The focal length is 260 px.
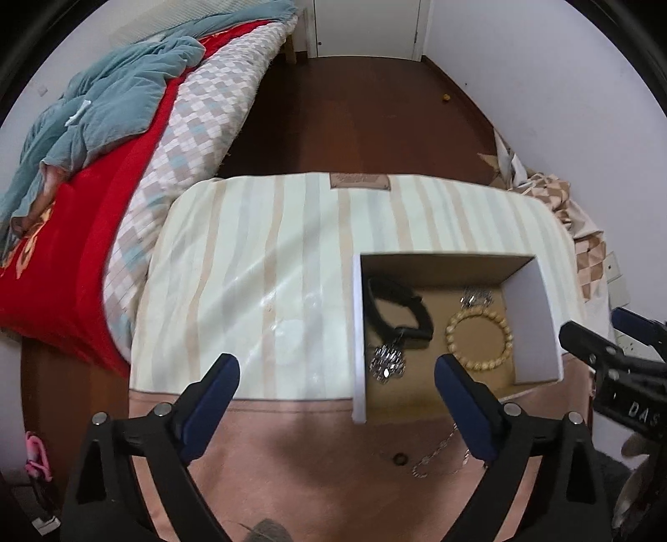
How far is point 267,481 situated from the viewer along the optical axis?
7.05 inches

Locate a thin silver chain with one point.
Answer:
[438,455]

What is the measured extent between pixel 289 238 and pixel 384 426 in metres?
0.209

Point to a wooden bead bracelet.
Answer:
(478, 339)

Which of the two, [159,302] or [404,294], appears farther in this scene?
[159,302]

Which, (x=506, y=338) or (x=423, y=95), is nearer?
(x=506, y=338)

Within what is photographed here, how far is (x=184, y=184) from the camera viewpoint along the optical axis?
12.66 inches

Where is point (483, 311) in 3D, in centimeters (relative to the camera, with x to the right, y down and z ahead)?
(15.4, 2.9, 23.3)

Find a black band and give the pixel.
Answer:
(396, 309)

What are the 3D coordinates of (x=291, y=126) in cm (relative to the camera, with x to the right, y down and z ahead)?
(-20.6, -73.2, 102.9)

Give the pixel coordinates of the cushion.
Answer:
[259, 267]

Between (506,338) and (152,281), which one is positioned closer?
(506,338)

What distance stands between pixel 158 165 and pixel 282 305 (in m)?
0.317

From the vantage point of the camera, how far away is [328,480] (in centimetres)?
18.2

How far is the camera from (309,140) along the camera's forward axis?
98.5 cm

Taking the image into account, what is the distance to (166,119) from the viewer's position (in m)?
0.344

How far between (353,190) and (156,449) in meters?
0.297

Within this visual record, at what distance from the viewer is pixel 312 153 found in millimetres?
950

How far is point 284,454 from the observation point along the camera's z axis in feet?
0.627

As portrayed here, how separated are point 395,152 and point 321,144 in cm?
31.5

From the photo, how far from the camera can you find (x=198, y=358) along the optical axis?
222 millimetres

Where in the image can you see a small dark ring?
(399, 459)

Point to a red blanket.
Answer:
(79,234)
